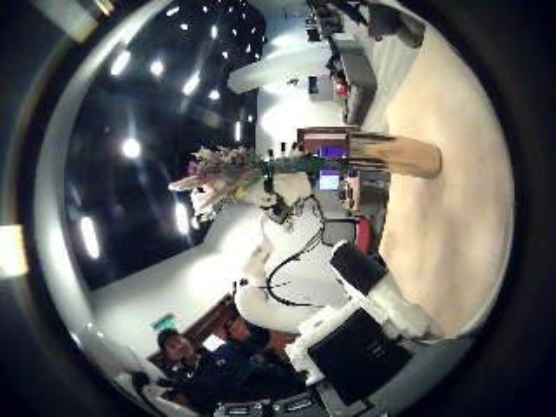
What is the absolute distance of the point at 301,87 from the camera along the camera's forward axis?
3.425 meters

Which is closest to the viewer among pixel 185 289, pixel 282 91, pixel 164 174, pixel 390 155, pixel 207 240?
pixel 390 155

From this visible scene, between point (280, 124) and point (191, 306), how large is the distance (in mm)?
4915

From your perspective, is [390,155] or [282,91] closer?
[390,155]

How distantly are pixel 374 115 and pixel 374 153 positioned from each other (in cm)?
273.7

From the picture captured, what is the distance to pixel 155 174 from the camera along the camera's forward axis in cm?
200.9

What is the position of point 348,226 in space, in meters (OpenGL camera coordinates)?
(1.130, -0.331, -1.841)

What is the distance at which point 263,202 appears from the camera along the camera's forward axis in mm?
319

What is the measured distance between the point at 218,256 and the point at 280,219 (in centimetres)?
262.7

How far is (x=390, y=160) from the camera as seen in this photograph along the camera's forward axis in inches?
9.54

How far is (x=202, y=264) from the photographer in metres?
2.141

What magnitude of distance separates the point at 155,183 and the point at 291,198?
2.997 m

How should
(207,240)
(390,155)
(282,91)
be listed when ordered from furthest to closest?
(282,91) > (207,240) > (390,155)

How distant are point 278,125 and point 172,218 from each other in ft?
13.160

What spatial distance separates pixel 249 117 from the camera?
411.7cm

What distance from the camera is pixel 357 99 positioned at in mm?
1879

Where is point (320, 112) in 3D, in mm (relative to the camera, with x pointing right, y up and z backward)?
(1411, 2867, -3378)

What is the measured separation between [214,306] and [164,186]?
2437 millimetres

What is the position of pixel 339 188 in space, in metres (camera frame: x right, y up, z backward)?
(1.026, 0.263, -1.938)

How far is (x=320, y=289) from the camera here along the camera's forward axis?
63.61 inches

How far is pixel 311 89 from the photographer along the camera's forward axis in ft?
10.088

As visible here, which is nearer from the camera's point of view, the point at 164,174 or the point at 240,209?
the point at 164,174

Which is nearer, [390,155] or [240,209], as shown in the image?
[390,155]
